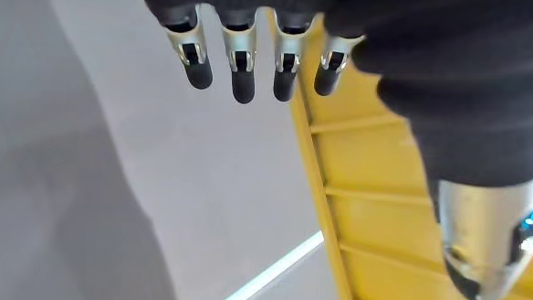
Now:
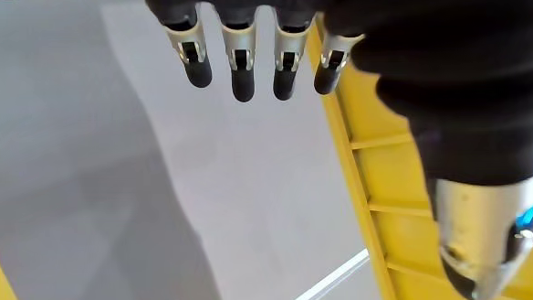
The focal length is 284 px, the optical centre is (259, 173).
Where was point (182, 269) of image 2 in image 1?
[132, 254]
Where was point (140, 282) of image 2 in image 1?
[84, 268]
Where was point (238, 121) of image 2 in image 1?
[196, 101]
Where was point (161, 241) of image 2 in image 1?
[109, 225]
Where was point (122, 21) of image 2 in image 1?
out of view
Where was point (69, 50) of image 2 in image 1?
[1, 8]
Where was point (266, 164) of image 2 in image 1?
[225, 147]
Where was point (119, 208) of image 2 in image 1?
[59, 189]
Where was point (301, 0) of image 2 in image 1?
on the gripper
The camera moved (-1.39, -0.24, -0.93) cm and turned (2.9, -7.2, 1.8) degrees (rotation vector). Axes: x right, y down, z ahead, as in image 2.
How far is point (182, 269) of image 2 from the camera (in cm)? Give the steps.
Same point in image 1: (132, 254)
Lens distortion: small
With the camera's turn undone = (132, 254) rotated by (-2.9, 7.2, -1.8) degrees = (174, 269)
Shift in x = 174 - 182 = -8 px, too small to triangulate
Depth by eye ~ 61.5 cm
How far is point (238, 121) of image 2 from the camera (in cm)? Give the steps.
Same point in image 1: (196, 101)
Lens distortion: small
With the camera's turn undone = (196, 101) rotated by (-2.9, 7.2, -1.8) degrees = (231, 119)
Shift in x = 231 - 238 = -7 px, too small to triangulate
Depth by eye ~ 64.4 cm
